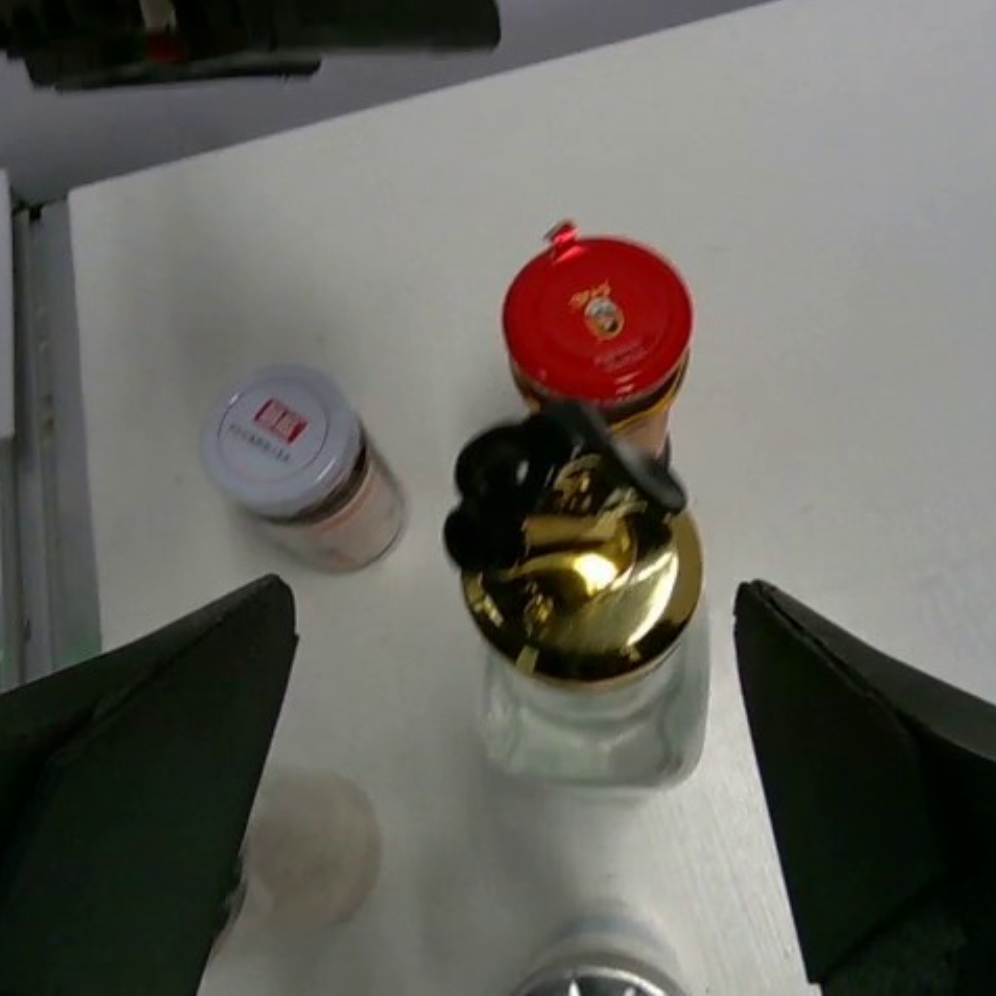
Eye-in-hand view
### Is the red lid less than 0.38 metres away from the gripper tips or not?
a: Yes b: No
a

